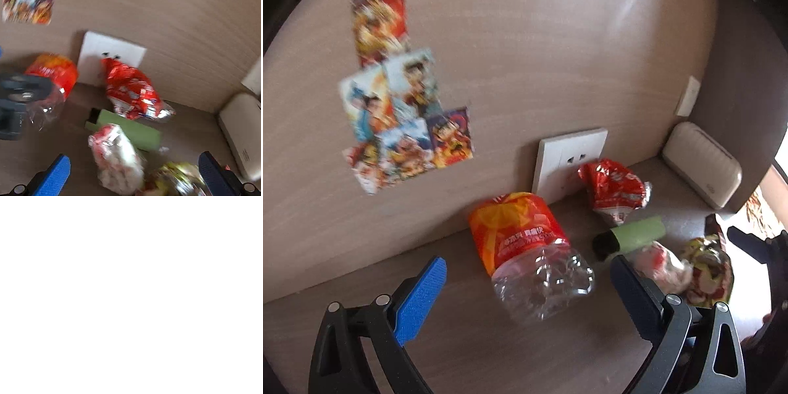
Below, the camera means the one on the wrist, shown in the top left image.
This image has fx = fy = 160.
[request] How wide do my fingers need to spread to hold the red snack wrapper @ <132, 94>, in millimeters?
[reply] Roughly 58 mm
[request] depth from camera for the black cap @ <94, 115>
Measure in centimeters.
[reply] Roughly 17.9 cm
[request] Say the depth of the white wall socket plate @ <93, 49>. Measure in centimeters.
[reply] Roughly 19.6 cm
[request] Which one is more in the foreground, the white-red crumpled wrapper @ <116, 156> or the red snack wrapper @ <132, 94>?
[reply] The white-red crumpled wrapper
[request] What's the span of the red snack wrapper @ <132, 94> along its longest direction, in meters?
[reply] Roughly 0.100 m
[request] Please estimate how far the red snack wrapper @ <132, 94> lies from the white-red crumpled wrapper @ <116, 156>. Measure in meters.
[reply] Roughly 0.083 m
